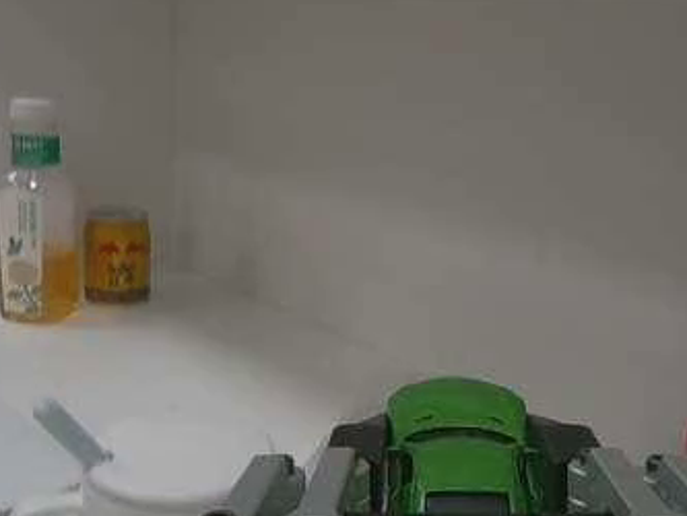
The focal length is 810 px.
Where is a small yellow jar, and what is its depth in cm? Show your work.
Position in the image: (116, 259)
Opposite edges: (117, 209), (117, 302)
Apparent size = 302 - 209 = 93 px
Actual size ≈ 9.3 cm
Distance from the camera = focal length × actual size / apparent size = 810 × 9.3 / 93 = 81.0 cm
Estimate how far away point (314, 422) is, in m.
0.623
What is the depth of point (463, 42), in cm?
65.4
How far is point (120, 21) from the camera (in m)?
0.867
